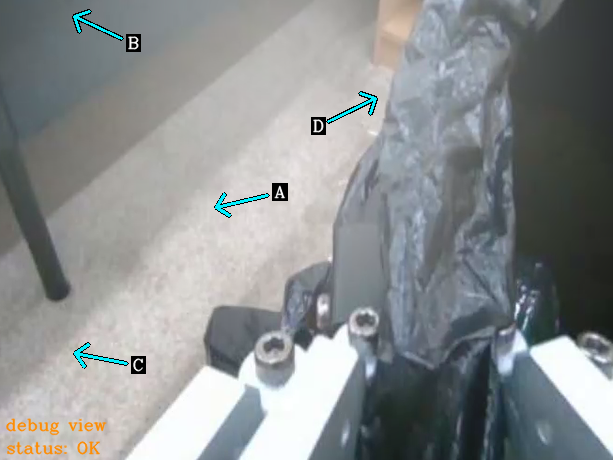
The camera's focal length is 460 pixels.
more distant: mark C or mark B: Mark C
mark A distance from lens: 73.6 centimeters
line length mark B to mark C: 29.4 centimeters
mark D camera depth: 93.0 centimeters
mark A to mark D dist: 38.4 centimeters
